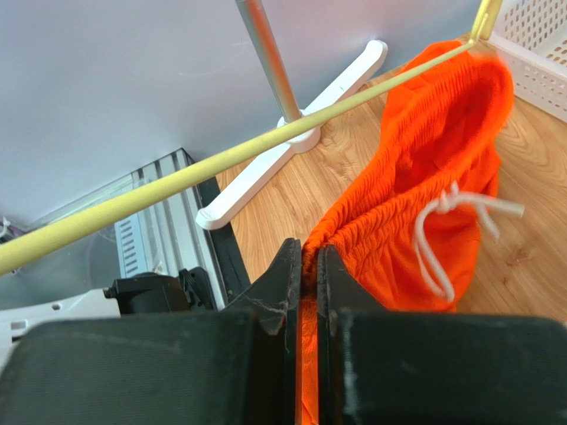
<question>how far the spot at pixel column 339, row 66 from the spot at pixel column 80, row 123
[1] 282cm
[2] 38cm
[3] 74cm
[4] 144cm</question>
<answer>2</answer>
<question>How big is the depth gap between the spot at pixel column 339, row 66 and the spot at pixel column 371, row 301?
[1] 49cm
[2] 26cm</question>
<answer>1</answer>
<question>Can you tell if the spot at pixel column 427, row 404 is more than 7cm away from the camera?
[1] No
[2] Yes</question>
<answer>1</answer>
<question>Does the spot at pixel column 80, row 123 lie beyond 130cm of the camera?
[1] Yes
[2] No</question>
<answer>2</answer>
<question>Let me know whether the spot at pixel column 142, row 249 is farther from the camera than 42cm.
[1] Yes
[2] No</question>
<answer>1</answer>
